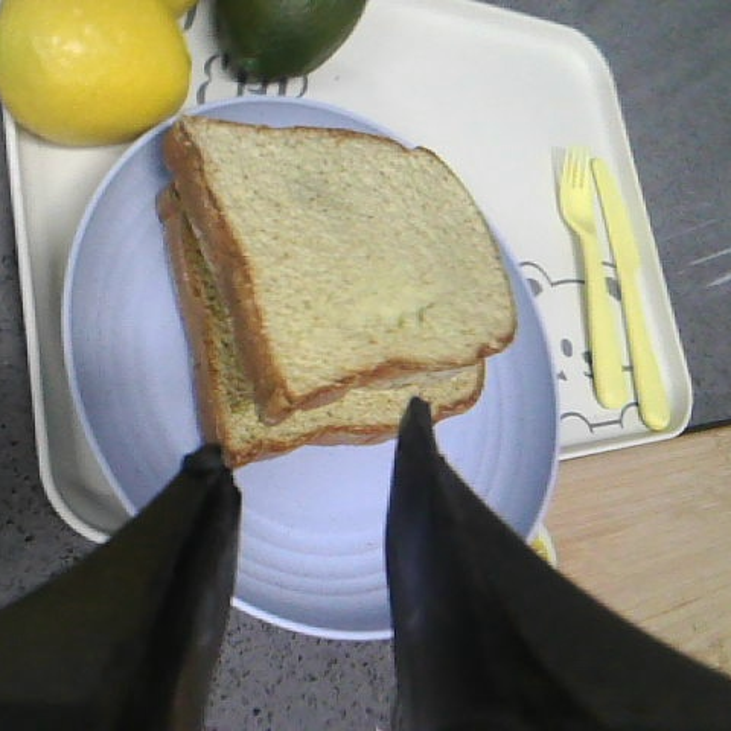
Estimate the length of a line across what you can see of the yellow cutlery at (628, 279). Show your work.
Real span ≈ 17.2 cm
Edges: (606, 164), (658, 430)
Apparent span = sqrt((658 - 606)^2 + (430 - 164)^2) = 271 px
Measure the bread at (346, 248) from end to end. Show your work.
Real span ≈ 10.6 cm
Edges: (308, 128), (389, 382)
Apparent span = sqrt((389 - 308)^2 + (382 - 128)^2) = 267 px
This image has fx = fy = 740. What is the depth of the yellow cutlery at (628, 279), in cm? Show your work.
Distance = focal length * real span / apparent span = 740 * 17.2 / 271 = 47.0 cm
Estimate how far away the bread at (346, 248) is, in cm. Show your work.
Distance = focal length * real span / apparent span = 740 * 10.6 / 267 = 29.4 cm
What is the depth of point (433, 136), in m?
0.410
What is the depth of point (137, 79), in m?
0.266
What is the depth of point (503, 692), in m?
0.071
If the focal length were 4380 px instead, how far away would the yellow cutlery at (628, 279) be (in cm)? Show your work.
Distance = focal length * real span / apparent span = 4380 * 17.2 / 271 = 278.0 cm
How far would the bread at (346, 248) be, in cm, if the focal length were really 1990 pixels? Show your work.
Distance = focal length * real span / apparent span = 1990 * 10.6 / 267 = 79.0 cm
